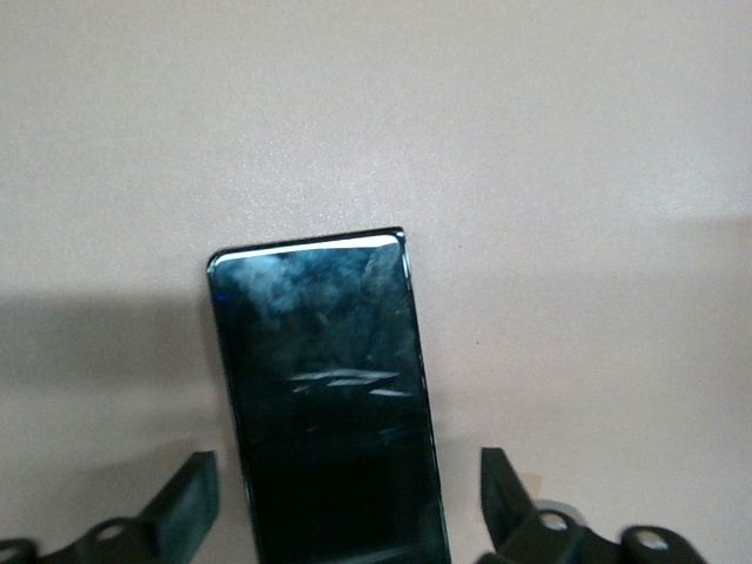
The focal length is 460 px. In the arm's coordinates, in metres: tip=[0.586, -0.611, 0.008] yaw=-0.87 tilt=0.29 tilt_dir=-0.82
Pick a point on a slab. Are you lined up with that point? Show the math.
Slab: at (329, 389)
Spot straight below the gripper: (348, 454)
Gap right in the picture ≈ -0.006 m
Gap up in the picture ≈ 0.025 m
Picture right, in the arm's axes = (cos(yaw), sin(yaw)) = (cos(-0.87), sin(-0.87)) = (0.645, -0.764)
Picture up, in the arm's axes = (-sin(yaw), cos(yaw)) = (0.764, 0.645)
Move = gap right × picture right + gap up × picture up = -0.006 × (0.645, -0.764) + 0.025 × (0.764, 0.645) = (0.015, 0.021) m
Target = tip + move = (0.586, -0.611) + (0.015, 0.021) = (0.601, -0.590) m
Length of the move = √(0.015² + 0.021²) = 0.026 m
Lined up (within 0.02 m)? 0.026 ≥ 0.02, so no
